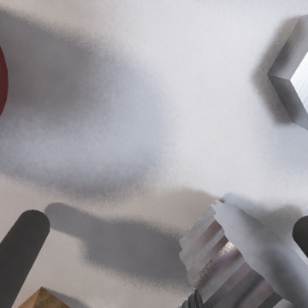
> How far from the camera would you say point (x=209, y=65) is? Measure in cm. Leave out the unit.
9.8
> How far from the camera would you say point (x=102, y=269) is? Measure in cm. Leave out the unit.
12.2
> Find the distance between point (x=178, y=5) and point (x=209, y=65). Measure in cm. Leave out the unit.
2.0
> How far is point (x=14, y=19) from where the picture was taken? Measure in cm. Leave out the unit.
9.2
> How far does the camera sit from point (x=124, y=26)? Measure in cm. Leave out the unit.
9.3
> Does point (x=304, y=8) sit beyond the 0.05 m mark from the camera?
yep
